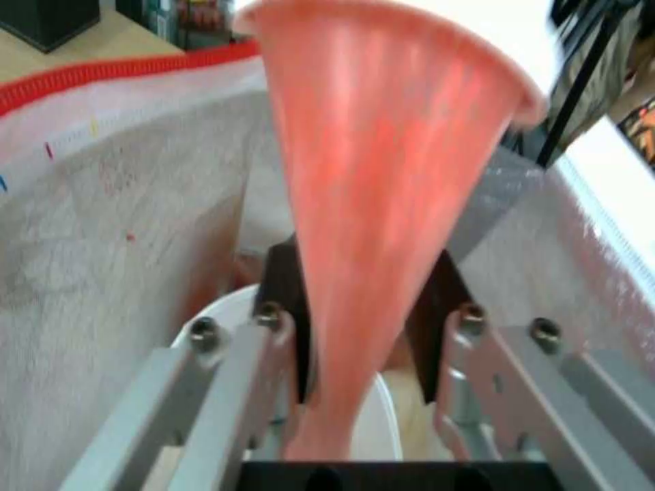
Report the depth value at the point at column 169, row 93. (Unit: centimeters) 17.8 cm.
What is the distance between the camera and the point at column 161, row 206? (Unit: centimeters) 22.3 cm.
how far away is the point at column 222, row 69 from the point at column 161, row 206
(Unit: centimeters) 8.4 cm.
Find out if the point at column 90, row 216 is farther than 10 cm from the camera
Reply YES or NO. YES.
